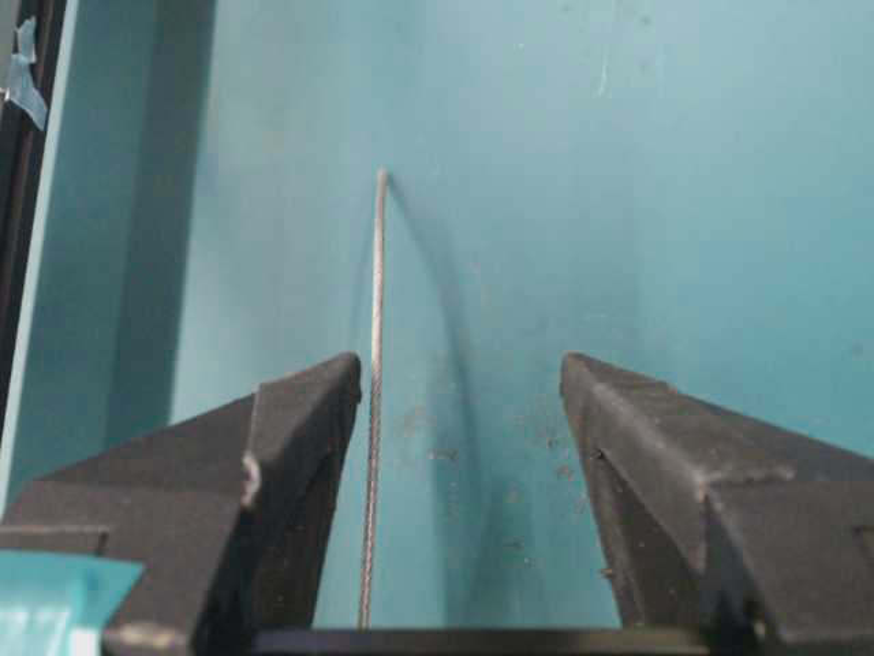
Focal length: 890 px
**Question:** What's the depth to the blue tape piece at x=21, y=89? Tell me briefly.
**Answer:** Estimated at 17.9 cm.

